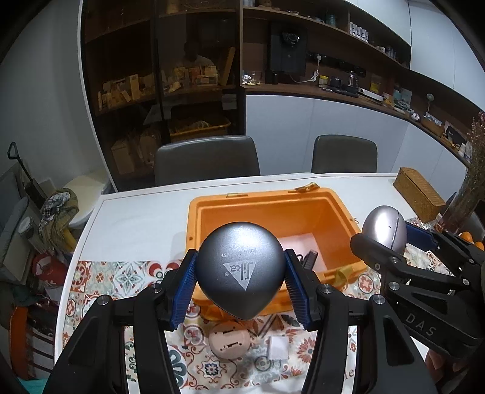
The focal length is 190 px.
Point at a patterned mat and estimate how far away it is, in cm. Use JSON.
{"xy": [115, 279], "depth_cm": 35.2}
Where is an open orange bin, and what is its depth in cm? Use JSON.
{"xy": [264, 197], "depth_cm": 35.0}
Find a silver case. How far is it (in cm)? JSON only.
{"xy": [385, 227], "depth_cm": 11.5}
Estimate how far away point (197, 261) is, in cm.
9.8
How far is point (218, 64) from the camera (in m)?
0.841
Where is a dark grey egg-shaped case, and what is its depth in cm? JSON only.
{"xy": [239, 267], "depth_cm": 9.2}
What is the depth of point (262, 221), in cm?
38.8
